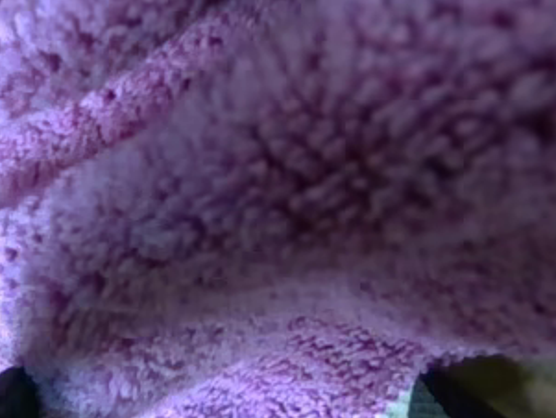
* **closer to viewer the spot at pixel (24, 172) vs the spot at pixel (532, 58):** The spot at pixel (532, 58).
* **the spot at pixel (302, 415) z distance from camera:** 104 millimetres.
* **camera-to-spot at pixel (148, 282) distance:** 84 millimetres.
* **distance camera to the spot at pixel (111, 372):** 93 millimetres.
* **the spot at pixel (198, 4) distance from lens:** 71 millimetres.
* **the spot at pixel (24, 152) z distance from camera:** 85 millimetres.
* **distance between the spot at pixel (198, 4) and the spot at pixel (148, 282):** 38 millimetres.
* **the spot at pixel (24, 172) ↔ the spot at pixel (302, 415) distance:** 61 millimetres.
